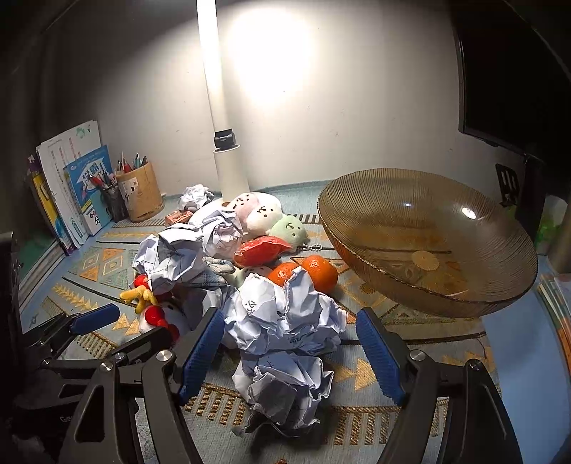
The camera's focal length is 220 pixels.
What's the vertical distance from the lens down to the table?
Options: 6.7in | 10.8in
6.7in
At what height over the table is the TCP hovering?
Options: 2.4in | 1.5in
2.4in
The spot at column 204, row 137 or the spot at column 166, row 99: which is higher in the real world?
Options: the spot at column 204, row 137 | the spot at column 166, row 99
the spot at column 166, row 99
